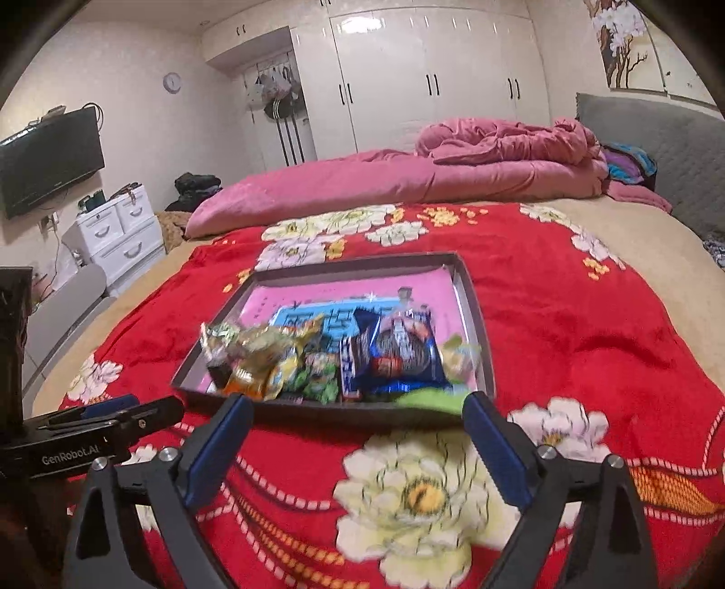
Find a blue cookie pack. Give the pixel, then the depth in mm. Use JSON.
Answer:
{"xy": [397, 354], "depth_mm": 198}

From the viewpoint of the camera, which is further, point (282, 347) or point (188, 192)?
point (188, 192)

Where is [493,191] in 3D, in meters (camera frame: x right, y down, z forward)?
(0.360, -0.337, 0.630)

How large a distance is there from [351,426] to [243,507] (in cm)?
11.1

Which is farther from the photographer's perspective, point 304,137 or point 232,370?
point 304,137

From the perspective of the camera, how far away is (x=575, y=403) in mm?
162

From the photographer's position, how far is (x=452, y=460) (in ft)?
0.56

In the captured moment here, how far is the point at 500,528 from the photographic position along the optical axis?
0.386 ft

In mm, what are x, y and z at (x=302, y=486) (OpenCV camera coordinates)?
(-42, 125, 176)

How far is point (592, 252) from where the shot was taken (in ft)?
1.06

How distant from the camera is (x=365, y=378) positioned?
0.20 meters

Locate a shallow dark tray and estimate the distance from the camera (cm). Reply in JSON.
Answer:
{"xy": [471, 290], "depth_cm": 28.0}

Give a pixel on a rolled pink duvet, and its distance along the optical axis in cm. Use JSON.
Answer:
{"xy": [431, 177], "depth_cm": 63.1}

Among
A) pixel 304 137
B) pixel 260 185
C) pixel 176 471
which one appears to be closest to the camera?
pixel 176 471

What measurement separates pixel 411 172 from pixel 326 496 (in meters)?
0.72

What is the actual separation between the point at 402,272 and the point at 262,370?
225 mm

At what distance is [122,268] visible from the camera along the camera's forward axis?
1.10m

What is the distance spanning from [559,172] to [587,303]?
26.48 inches

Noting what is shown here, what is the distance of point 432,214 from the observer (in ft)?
1.68

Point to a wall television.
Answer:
(50, 159)

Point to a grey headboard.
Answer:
(657, 136)

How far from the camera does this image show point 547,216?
1.406 ft
